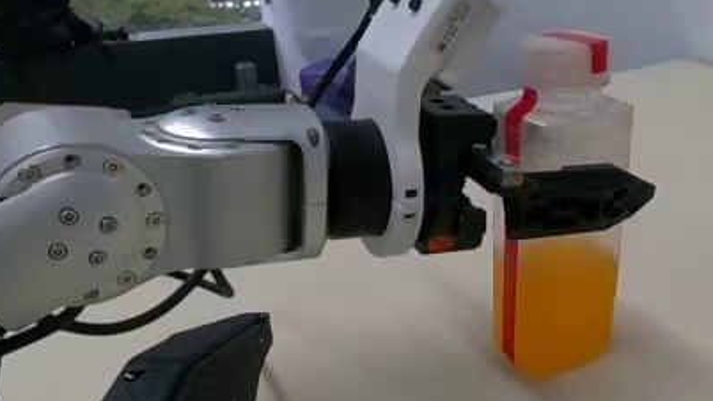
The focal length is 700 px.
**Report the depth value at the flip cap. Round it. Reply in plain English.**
28 centimeters from the camera.

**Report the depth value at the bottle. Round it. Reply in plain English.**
32 centimeters from the camera.

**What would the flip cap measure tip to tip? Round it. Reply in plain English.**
Probably 3 centimeters.

